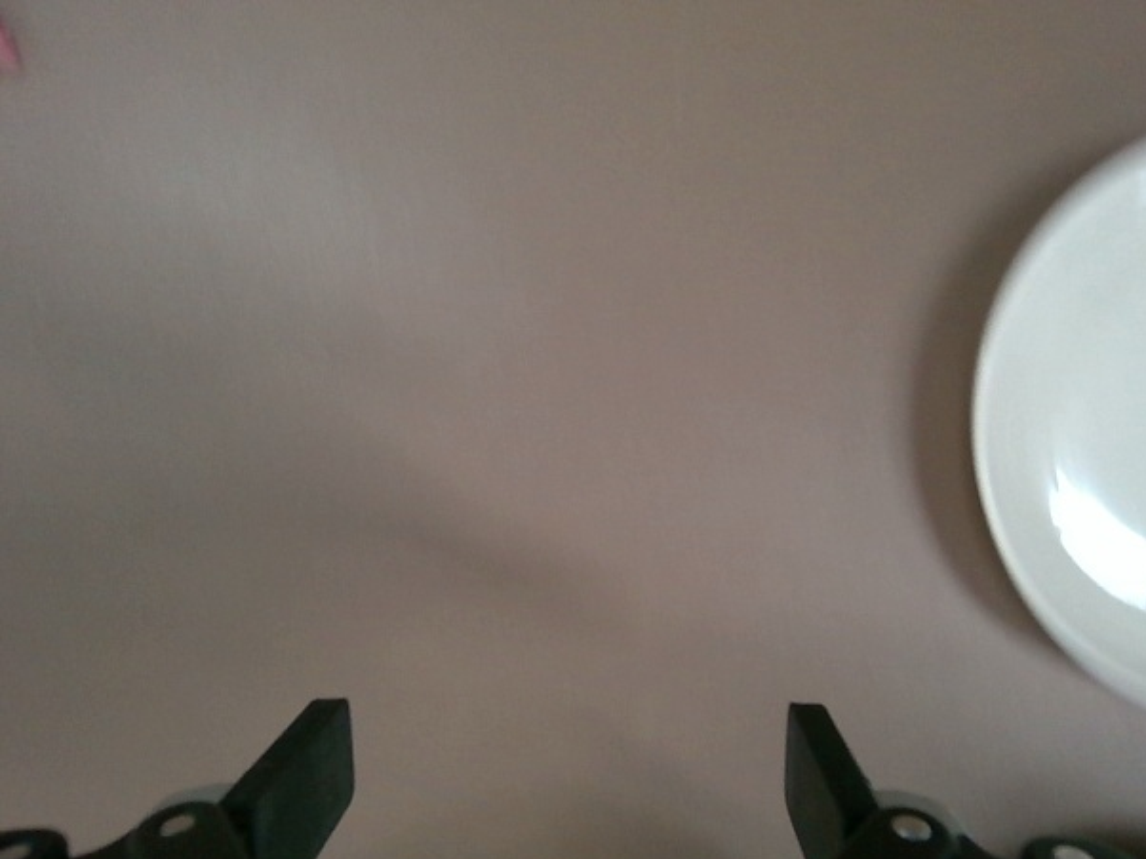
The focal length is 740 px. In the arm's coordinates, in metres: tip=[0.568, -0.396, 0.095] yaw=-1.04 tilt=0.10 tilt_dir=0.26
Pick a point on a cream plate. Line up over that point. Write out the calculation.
Cream plate: at (1124, 439)
Spot straight below the gripper: (580, 639)
Error right in the picture ≈ 0.194 m
Error up in the picture ≈ 0.069 m
Picture right, in the arm's axes = (cos(yaw), sin(yaw)) = (cos(-1.04), sin(-1.04)) = (0.506, -0.862)
Picture up, in the arm's axes = (-sin(yaw), cos(yaw)) = (0.862, 0.506)
Move = error right × picture right + error up × picture up = 0.194 × (0.506, -0.862) + 0.069 × (0.862, 0.506) = (0.158, -0.132) m
Target = tip + move = (0.568, -0.396) + (0.158, -0.132) = (0.726, -0.528) m
Distance to move = √(0.158² + (-0.132)²) = 0.206 m
Lined up before moving (within 0.02 m)? 0.206 ≥ 0.02, so no
